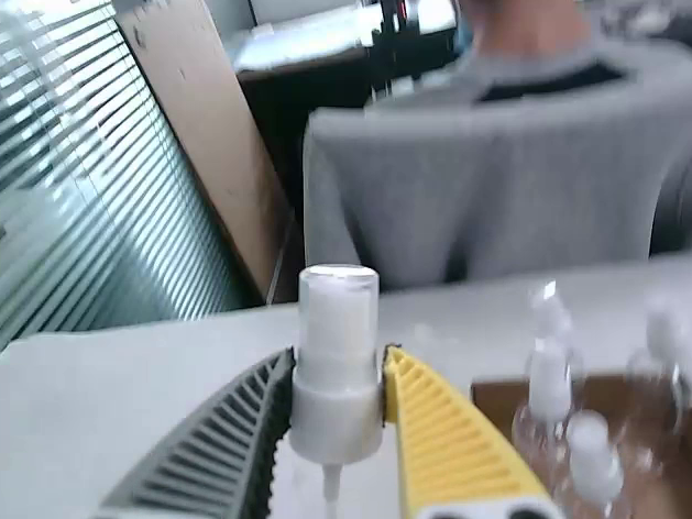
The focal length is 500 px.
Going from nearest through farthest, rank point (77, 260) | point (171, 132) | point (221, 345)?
point (221, 345)
point (77, 260)
point (171, 132)

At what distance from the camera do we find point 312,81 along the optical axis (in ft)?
4.842

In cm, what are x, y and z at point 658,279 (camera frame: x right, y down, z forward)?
(30.7, 2.0, 48.9)

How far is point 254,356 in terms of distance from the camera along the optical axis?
526 millimetres

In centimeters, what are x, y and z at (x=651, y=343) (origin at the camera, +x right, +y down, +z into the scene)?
(18.9, 5.2, 30.7)

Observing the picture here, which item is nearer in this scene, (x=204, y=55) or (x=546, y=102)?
(x=546, y=102)

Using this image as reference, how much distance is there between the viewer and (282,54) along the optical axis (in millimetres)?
1465

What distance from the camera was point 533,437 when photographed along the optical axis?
0.997 feet

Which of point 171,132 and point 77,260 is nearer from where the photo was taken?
point 77,260

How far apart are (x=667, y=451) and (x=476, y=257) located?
251 millimetres

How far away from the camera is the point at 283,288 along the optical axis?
1.641 m

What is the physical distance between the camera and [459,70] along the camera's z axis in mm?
517

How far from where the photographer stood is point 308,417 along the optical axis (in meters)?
0.117

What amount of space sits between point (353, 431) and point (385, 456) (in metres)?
0.315

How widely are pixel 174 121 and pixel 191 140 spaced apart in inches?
2.93

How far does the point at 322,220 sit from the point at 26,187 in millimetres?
514

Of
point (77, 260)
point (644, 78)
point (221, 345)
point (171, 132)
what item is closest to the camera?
point (644, 78)

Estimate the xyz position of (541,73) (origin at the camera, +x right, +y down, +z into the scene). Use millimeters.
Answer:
(183, -174, 466)

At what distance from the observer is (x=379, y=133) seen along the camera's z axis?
469 millimetres

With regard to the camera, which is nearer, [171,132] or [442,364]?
[442,364]

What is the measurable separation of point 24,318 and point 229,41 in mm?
1141

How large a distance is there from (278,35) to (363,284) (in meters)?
1.721

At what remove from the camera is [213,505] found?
0.077 metres
